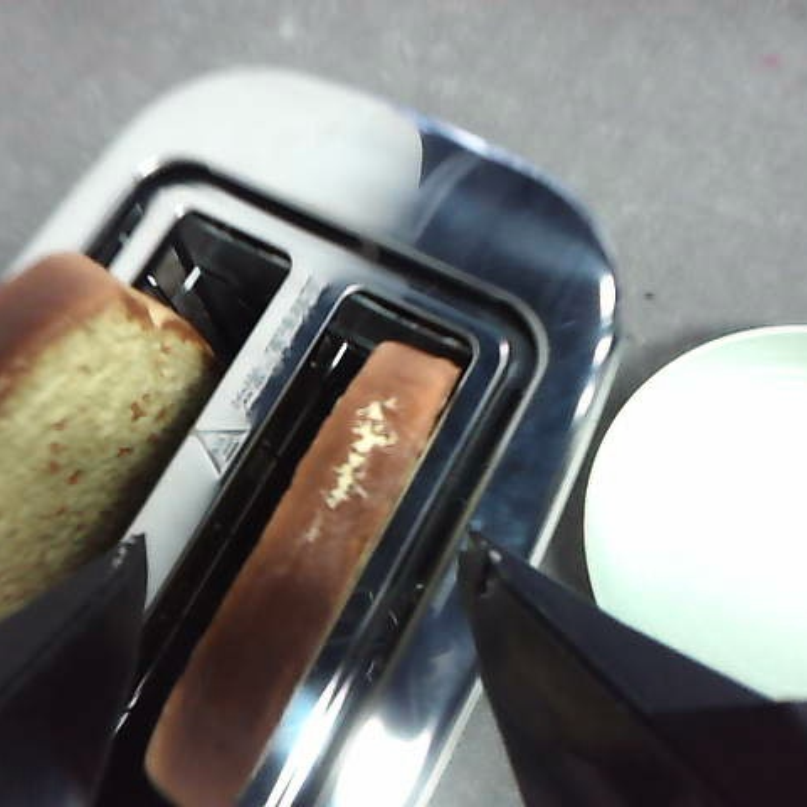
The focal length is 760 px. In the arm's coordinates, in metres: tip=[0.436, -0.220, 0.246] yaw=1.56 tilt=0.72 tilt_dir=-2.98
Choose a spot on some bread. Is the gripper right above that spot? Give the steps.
Bread: pixel (283, 604)
Going straight down, the gripper lands at: (333, 604)
Error right in the picture ≈ -0.009 m
Error up in the picture ≈ 0.000 m
Picture right, in the arm's axes = (cos(yaw), sin(yaw)) = (cos(1.56), sin(1.56)) = (0.011, 1.000)
Picture up, in the arm's axes = (-sin(yaw), cos(yaw)) = (-1.000, 0.011)
Move = error right × picture right + error up × picture up = -0.009 × (0.011, 1.000) + 0.000 × (-1.000, 0.011) = (0.000, -0.009) m
New position = tip + move = (0.436, -0.220) + (0.000, -0.009) = (0.436, -0.229) m
Length of the move = √(0.000² + (-0.009)²) = 0.009 m
Lined up (within 0.02 m)? 0.009 < 0.02, so yes
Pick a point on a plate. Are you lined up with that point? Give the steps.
Plate: pixel (708, 486)
Going straight down, the gripper lands at: (333, 604)
Error right in the picture ≈ 0.145 m
Error up in the picture ≈ 0.067 m
Picture right, in the arm's axes = (cos(yaw), sin(yaw)) = (cos(1.56), sin(1.56)) = (0.011, 1.000)
Picture up, in the arm's axes = (-sin(yaw), cos(yaw)) = (-1.000, 0.011)
Move = error right × picture right + error up × picture up = 0.145 × (0.011, 1.000) + 0.067 × (-1.000, 0.011) = (-0.065, 0.146) m
New position = tip + move = (0.436, -0.220) + (-0.065, 0.146) = (0.371, -0.074) m
Length of the move = √((-0.065)² + 0.146²) = 0.160 m
Lined up (within 0.02 m)? 0.160 ≥ 0.02, so no
